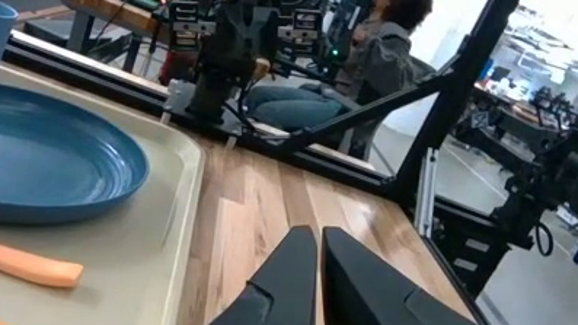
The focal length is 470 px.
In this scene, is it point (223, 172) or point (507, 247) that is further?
point (507, 247)

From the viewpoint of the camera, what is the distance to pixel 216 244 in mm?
467

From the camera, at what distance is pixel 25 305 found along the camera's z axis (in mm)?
289

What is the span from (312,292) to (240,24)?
0.641 meters

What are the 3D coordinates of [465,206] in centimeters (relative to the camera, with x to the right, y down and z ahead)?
(33.8, 8.4, 90.6)

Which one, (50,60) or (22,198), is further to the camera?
(50,60)

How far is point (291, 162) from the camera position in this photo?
782 mm

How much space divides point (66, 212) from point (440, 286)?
439mm

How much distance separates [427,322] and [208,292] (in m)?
0.352

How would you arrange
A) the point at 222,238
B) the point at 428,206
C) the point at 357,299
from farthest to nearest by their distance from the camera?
1. the point at 428,206
2. the point at 222,238
3. the point at 357,299

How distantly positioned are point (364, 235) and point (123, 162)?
32.6 cm

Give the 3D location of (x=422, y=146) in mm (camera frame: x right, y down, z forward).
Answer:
(225, -27, 794)

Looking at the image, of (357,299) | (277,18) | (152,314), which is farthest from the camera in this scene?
(277,18)

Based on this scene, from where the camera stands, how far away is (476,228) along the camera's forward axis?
2.798ft

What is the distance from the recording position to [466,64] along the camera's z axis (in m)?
0.748

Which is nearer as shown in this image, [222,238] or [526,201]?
[222,238]

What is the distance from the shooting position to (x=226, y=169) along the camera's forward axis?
0.653 metres

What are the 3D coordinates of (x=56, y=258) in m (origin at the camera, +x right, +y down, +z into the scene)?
(-0.174, 0.072, 0.349)

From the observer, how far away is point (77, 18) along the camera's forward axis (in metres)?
1.756

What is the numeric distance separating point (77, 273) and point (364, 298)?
30.4 centimetres

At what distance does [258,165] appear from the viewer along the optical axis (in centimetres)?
71.2

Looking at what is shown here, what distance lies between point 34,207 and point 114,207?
10.1 cm

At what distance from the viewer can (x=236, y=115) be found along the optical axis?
761 millimetres
